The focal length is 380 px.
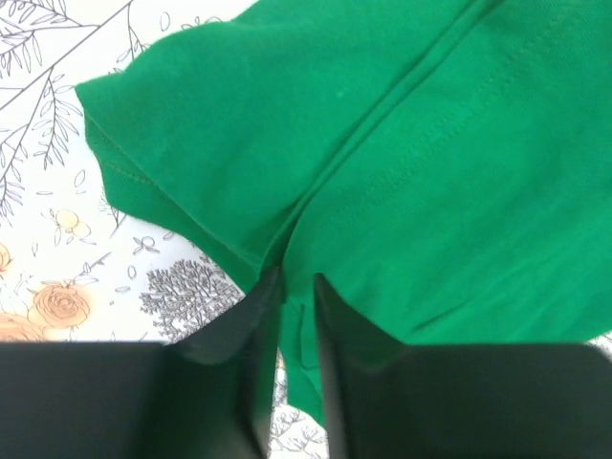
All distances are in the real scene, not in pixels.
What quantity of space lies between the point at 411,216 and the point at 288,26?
0.276 ft

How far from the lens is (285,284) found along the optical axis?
0.550 ft

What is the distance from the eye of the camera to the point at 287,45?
0.397 ft

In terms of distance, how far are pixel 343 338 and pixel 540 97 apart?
0.117 metres

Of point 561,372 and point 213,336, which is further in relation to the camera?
point 213,336

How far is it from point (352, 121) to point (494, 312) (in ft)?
0.417

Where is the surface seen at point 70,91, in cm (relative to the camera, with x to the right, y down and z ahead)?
(-8.9, -5.5, 14.4)

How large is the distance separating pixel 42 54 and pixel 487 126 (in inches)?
6.59

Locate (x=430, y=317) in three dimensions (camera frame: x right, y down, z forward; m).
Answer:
(0.066, 0.042, 0.186)

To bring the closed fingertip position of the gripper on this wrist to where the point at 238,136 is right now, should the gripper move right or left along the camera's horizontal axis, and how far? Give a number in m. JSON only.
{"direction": "left", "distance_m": 0.020}

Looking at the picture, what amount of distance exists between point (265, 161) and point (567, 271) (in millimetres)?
159

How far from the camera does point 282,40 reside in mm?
120

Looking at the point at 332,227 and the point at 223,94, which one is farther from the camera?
the point at 332,227

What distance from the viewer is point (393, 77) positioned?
0.133 m

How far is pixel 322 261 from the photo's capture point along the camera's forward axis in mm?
160

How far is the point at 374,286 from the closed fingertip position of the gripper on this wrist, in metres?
0.041

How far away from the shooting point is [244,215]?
5.84 inches

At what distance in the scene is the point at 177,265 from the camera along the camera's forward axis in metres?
0.183

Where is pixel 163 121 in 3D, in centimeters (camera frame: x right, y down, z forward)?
(-4.7, -3.9, 13.0)

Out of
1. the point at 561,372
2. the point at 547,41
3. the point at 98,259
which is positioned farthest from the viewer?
the point at 98,259

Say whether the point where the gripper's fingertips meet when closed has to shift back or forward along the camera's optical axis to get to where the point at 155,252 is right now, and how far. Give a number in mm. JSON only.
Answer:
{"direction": "forward", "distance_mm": 30}

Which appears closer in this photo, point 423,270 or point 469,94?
point 469,94

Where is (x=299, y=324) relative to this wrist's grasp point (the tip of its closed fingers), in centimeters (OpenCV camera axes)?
(0.2, 2.9, 4.5)

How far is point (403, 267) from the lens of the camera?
167mm

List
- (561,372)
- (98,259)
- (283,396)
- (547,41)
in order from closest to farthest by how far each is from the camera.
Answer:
(561,372)
(547,41)
(98,259)
(283,396)

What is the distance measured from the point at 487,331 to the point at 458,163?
0.102 metres

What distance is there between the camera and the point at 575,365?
0.107 feet
